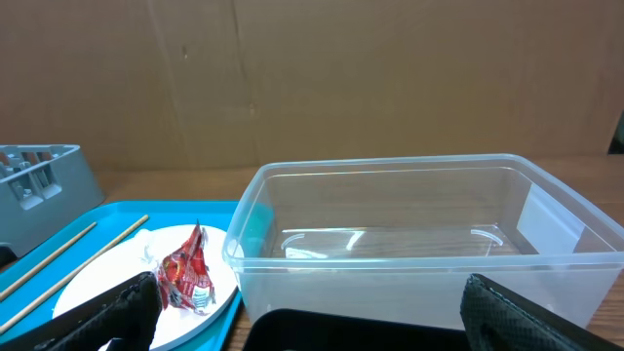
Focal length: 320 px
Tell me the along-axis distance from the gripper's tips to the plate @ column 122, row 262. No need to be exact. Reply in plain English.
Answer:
Something like 225 mm.
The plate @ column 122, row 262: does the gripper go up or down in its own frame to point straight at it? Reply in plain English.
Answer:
Go down.
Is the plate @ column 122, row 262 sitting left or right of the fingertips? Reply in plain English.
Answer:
Left.
